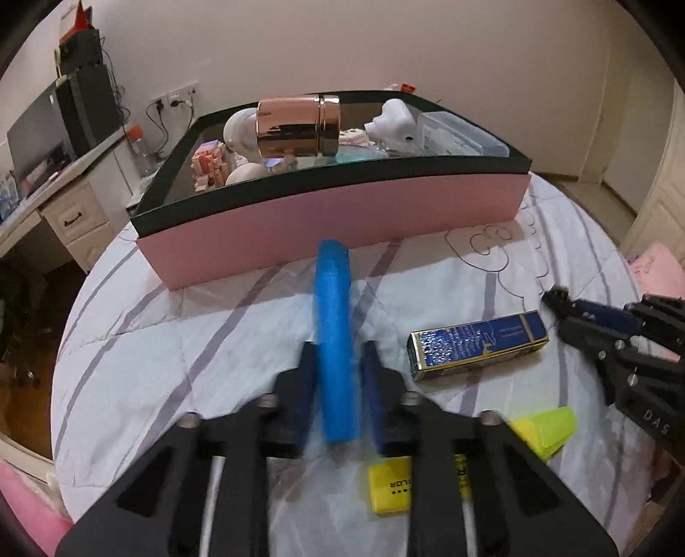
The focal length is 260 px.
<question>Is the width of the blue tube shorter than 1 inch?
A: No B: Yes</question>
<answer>B</answer>
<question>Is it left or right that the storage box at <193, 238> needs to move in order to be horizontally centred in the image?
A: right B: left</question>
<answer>A</answer>
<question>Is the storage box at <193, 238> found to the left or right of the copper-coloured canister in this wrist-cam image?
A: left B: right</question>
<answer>A</answer>
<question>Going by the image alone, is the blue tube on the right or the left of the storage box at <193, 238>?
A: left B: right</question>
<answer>B</answer>
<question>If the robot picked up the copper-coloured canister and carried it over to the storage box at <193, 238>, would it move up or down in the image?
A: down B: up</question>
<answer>A</answer>
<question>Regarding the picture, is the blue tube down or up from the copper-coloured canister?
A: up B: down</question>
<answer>B</answer>
